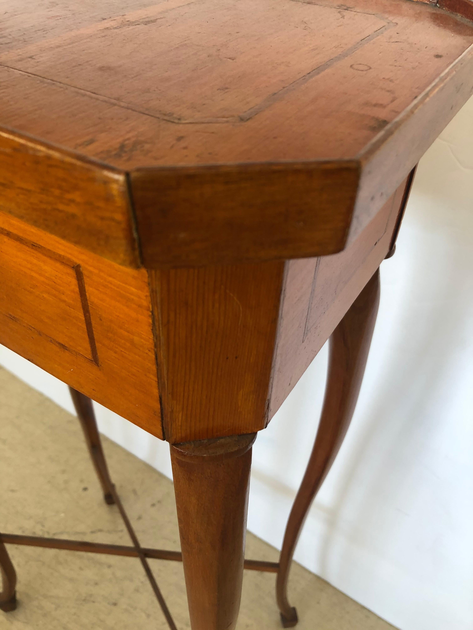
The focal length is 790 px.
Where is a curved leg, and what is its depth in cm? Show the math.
Location: (92, 441)
Opposite edges: (76, 390), (111, 504)
Apparent size = sqrt((111 - 76)^2 + (504 - 390)^2) = 119 px
True size ≈ 24.0 cm
Depth = focal length * true size / apparent size = 790 * 24.0 / 119 = 159.3 cm
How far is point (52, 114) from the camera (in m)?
0.687
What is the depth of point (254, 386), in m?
0.773
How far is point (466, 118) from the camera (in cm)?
107.1
